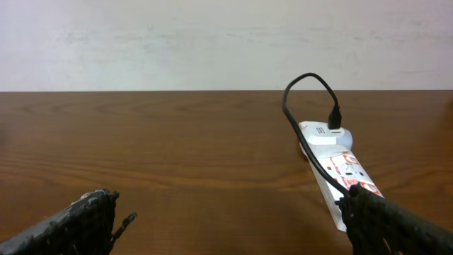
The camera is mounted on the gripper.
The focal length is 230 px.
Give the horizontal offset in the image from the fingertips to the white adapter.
Approximately 15.0 cm to the right.

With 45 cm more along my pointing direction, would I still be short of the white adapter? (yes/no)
no

